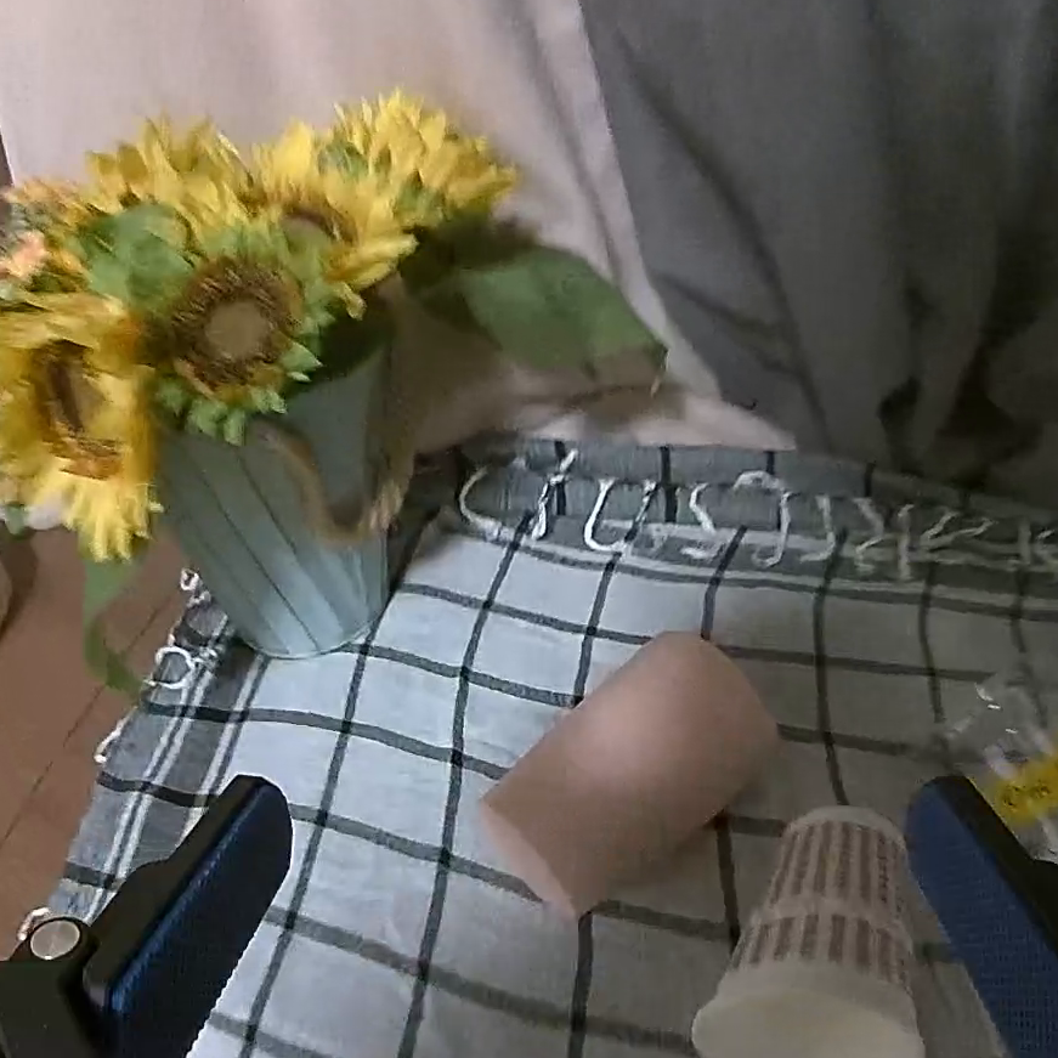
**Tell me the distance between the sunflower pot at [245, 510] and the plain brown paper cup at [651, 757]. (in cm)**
20.2 centimetres

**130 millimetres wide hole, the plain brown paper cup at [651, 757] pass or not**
yes

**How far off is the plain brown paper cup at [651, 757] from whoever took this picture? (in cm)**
26.6 centimetres

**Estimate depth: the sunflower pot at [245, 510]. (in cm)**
30.3 centimetres

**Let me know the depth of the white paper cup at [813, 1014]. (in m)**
0.184 metres

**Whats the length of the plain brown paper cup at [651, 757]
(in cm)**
11.5 centimetres

